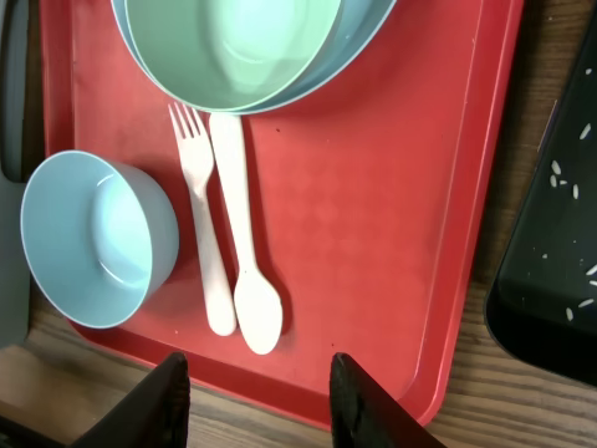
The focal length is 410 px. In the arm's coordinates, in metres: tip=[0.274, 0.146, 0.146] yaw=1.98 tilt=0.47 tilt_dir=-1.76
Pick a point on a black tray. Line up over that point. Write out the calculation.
Black tray: pixel (570, 229)
Spot straight below the gripper: (362, 242)
Offset right in the image ≈ 0.098 m
Offset up in the image ≈ 0.017 m
Image right, in the arm's axes = (cos(yaw), sin(yaw)) = (cos(1.98), sin(1.98)) = (-0.398, 0.917)
Image up, in the arm's axes = (-sin(yaw), cos(yaw)) = (-0.917, -0.398)
Move = offset right × image right + offset up × image up = 0.098 × (-0.398, 0.917) + 0.017 × (-0.917, -0.398) = (-0.055, 0.083) m
New position = tip + move = (0.274, 0.146) + (-0.055, 0.083) = (0.219, 0.229) m
Distance to move = √((-0.055)² + 0.083²) = 0.100 m
Lined up already (within 0.02 m)? 0.100 ≥ 0.02, so no
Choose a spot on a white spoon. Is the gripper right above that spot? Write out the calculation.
White spoon: pixel (258, 303)
Spot straight below the gripper: (362, 242)
Offset right in the image ≈ -0.063 m
Offset up in the image ≈ -0.043 m
Image right, in the arm's axes = (cos(yaw), sin(yaw)) = (cos(1.98), sin(1.98)) = (-0.398, 0.917)
Image up, in the arm's axes = (-sin(yaw), cos(yaw)) = (-0.917, -0.398)
Move = offset right × image right + offset up × image up = -0.063 × (-0.398, 0.917) + (-0.043) × (-0.917, -0.398) = (0.065, -0.041) m
New position = tip + move = (0.274, 0.146) + (0.065, -0.041) = (0.339, 0.105) m
Distance to move = √(0.065² + (-0.041)²) = 0.077 m
Lined up (within 0.02 m)? 0.077 ≥ 0.02, so no
